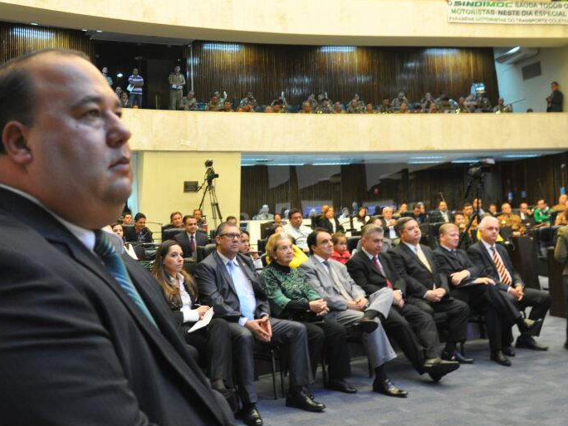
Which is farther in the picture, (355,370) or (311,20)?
(311,20)

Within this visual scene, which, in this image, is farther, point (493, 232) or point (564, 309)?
point (564, 309)

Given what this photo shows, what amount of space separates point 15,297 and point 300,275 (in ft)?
16.7

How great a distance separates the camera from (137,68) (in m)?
17.5

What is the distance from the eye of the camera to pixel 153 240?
1235cm

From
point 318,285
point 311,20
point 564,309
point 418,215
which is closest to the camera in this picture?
point 318,285

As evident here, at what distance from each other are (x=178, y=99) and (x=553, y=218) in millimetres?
8605

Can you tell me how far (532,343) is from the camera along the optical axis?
691 cm

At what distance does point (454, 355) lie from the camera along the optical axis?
6.49 meters

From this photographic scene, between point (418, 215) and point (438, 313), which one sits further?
point (418, 215)

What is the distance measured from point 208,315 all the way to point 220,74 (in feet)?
47.1

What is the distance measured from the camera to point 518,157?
20.0 metres

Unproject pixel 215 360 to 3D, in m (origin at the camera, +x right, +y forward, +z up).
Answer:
(-0.49, 4.87, -1.05)

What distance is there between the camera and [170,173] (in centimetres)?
1569

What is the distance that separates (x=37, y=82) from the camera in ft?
3.32

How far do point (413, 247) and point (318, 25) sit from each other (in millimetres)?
11491

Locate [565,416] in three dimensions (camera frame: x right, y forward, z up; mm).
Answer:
(1802, 4637, -1308)

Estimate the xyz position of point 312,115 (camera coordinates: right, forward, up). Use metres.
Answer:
(0.70, 17.10, 2.42)

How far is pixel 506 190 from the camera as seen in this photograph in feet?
67.4

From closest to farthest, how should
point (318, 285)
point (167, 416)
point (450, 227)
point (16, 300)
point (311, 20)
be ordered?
point (16, 300) → point (167, 416) → point (318, 285) → point (450, 227) → point (311, 20)

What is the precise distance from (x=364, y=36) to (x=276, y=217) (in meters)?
6.30

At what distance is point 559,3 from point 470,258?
527 inches

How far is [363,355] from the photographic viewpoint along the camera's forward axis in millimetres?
6647
